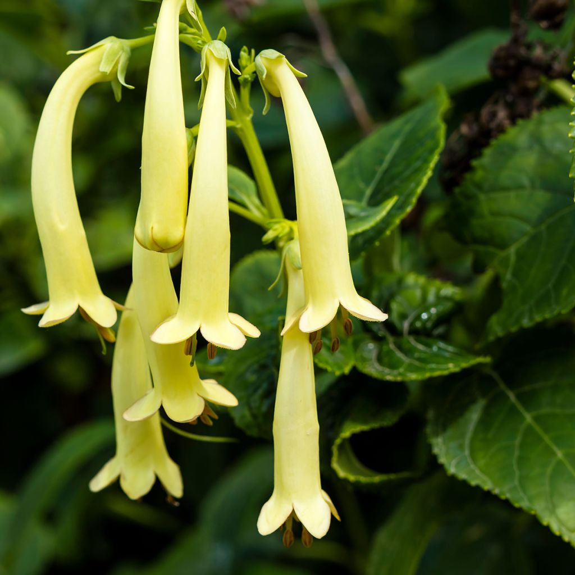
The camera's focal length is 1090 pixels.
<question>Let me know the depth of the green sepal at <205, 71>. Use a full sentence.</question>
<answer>The distance from the camera to the green sepal at <205, 71> is 16.2 cm.</answer>
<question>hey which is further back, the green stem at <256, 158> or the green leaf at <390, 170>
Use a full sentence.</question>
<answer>Of the green stem at <256, 158> and the green leaf at <390, 170>, the more remote from the camera is the green leaf.</answer>
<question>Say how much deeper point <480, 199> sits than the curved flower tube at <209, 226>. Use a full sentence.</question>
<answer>Relative to the curved flower tube at <209, 226>, point <480, 199> is further back by 4.9 cm.</answer>
